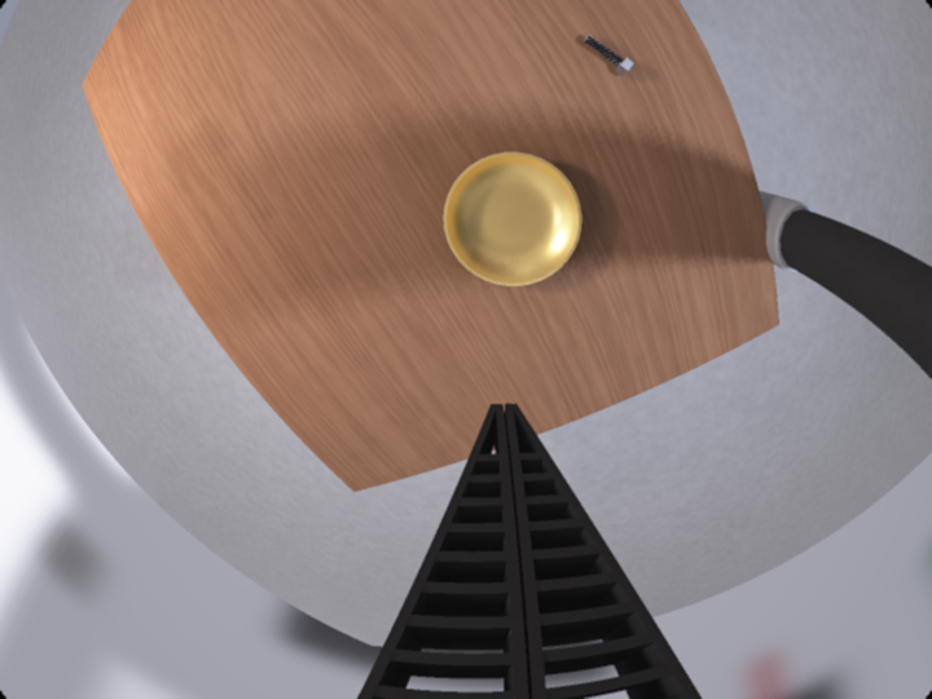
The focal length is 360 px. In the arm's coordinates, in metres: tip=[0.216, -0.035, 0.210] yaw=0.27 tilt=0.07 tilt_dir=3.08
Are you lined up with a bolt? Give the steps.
Bolt: at (611, 56)
Spot straight below the gripper: (501, 249)
Error right in the picture ~ 0.103 m
Error up in the picture ~ 0.204 m
Picture right, in the arm's axes = (cos(yaw), sin(yaw)) = (cos(0.27), sin(0.27)) = (0.964, 0.267)
Picture up, in the arm's axes = (-sin(yaw), cos(yaw)) = (-0.267, 0.964)
Move = error right * picture right + error up * picture up = 0.103 * (0.964, 0.267) + 0.204 * (-0.267, 0.964) = (0.045, 0.224) m
Target = tip + move = (0.216, -0.035) + (0.045, 0.224) = (0.261, 0.189) m
Distance to move = sqrt(0.045**2 + 0.224**2) = 0.228 m
Lined up (within 0.02 m)? 0.228 >= 0.02, so no
